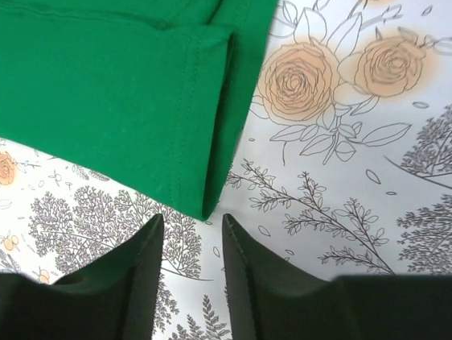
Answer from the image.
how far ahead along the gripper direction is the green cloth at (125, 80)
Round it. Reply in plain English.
0.08 metres from the fingertips.
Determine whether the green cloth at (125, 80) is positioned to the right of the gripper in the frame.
nope
